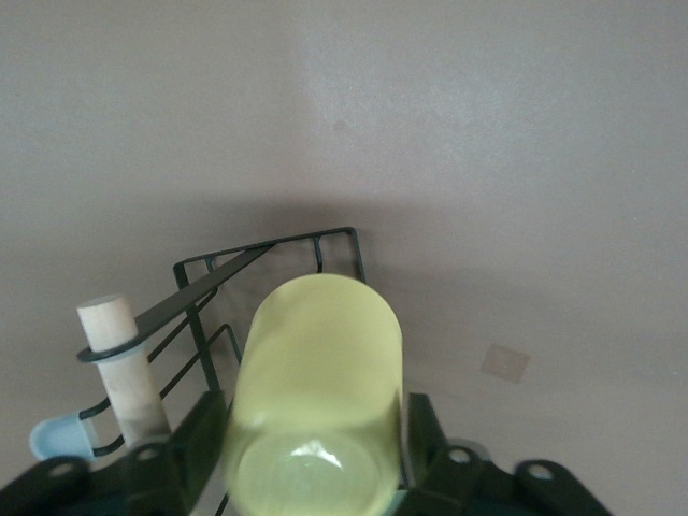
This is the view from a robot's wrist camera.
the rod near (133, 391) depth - 12.8 centimeters
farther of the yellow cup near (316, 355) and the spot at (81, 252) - The spot at (81, 252)
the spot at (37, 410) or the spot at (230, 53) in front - The spot at (230, 53)
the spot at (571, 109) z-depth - 25.8 centimeters
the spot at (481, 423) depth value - 30.7 centimeters
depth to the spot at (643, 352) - 28.6 centimeters
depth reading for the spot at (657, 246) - 27.0 centimeters
